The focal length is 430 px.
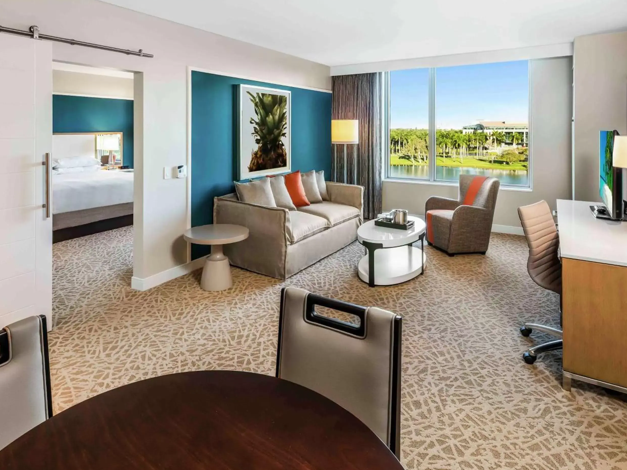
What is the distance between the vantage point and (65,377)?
2601 mm

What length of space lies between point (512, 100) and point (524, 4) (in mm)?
2636

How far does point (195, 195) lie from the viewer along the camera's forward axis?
4.59 meters

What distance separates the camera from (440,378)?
260cm

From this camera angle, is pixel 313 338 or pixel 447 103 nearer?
pixel 313 338

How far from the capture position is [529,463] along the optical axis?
1909mm

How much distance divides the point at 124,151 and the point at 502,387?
8.81 m

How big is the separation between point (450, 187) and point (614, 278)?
14.7 ft

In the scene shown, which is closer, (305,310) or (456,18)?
(305,310)

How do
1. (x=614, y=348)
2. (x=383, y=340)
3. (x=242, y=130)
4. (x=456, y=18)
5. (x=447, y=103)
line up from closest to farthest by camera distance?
1. (x=383, y=340)
2. (x=614, y=348)
3. (x=456, y=18)
4. (x=242, y=130)
5. (x=447, y=103)

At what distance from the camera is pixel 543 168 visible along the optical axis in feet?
19.1

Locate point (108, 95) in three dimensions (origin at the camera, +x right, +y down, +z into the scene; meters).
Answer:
(-4.16, -2.85, 8.71)

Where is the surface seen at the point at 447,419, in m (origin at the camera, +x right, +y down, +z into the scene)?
(0.69, 0.96, 2.22)

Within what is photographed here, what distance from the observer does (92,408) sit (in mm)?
1101

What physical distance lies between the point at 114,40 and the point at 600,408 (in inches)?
169

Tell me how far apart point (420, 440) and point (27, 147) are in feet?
10.1

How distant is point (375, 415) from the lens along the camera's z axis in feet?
4.36

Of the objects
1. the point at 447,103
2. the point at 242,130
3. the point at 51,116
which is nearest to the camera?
the point at 51,116

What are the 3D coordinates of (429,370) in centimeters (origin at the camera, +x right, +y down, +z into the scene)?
(73, 85, 270)

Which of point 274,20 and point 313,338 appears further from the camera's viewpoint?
point 274,20

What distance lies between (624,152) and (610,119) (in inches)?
122

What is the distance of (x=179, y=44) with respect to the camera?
4.17 meters

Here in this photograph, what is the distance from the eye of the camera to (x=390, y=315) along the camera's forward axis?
1.32 metres
